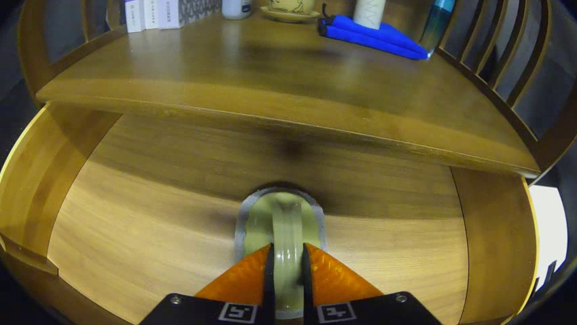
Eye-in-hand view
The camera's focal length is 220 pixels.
Can you tell how much farther the camera is from the open drawer at 152,219 than from pixel 434,149 (millimetres)? Answer in JSON.
Answer: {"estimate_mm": 62}
Between the saucer at 289,16 and pixel 396,124, what's closest to the camera? Answer in JSON.
Answer: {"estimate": "pixel 396,124"}
how far away is the folded blue cloth at 374,38 from the camera in this shot
[millimetres] Answer in JSON.
Answer: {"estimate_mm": 215}
Tell which is farther away: pixel 438,173 or pixel 178,166. Answer in JSON.
Answer: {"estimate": "pixel 438,173"}
Quick check: how far is the teal bottle at 437,22 from the folded blue cloth at 374,38 (millimetres)? Answer in JSON.
Answer: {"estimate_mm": 150}
